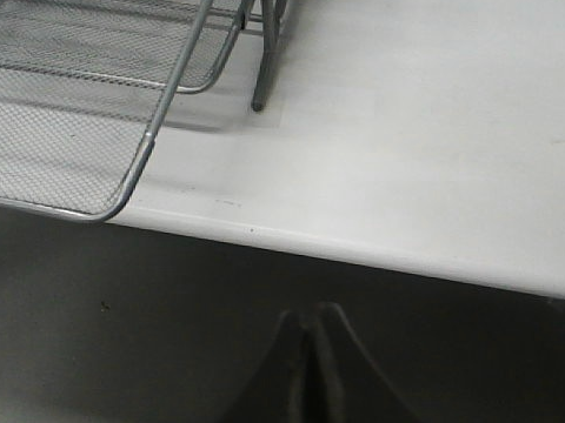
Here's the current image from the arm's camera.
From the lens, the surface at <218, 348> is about 1172mm away.
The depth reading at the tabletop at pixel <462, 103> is 482mm.
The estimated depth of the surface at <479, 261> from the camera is 411mm.
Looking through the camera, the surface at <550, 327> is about 1116mm away.
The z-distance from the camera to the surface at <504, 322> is 1130mm.
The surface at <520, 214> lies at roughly 428mm from the camera.
